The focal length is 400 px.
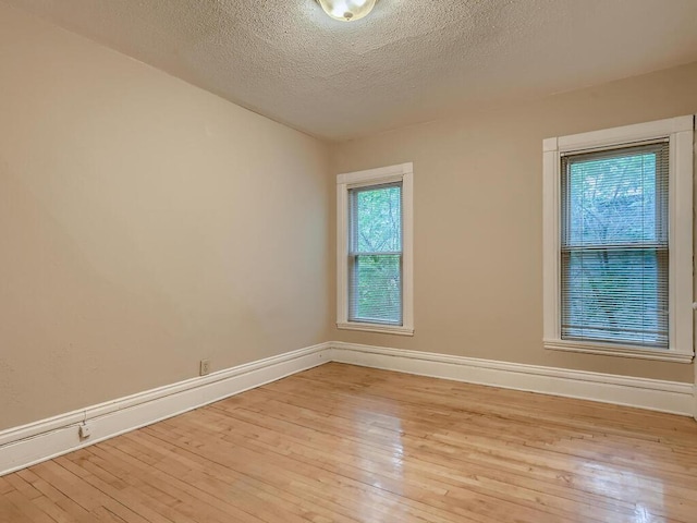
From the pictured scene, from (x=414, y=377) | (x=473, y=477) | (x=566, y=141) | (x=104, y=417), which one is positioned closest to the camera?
(x=473, y=477)

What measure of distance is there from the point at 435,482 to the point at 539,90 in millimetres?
3072

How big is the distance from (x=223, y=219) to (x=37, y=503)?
221cm

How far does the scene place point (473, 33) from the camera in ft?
8.20

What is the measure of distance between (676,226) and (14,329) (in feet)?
14.3

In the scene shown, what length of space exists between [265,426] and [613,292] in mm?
2884

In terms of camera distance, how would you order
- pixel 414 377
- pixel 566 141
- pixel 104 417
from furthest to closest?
pixel 414 377 → pixel 566 141 → pixel 104 417

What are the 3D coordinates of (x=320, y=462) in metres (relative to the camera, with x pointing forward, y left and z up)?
(2.27, 0.16, -1.13)

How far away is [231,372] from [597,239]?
3255mm

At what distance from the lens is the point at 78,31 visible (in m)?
2.47

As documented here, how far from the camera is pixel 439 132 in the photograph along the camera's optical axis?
4023 mm

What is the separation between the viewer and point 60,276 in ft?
7.95

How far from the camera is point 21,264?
227 centimetres

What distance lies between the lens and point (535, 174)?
138 inches

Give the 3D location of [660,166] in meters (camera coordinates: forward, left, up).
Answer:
(3.06, -2.37, 0.72)

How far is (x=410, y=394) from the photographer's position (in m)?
3.48

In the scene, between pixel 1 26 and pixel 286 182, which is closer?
pixel 1 26

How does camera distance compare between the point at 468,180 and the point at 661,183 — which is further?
the point at 468,180

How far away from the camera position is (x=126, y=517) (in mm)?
1778

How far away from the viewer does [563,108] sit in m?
3.40

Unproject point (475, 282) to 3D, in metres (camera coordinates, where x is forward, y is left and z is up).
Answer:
(3.83, -1.21, -0.20)

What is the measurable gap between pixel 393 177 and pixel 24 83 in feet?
10.1

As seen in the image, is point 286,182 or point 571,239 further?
point 286,182
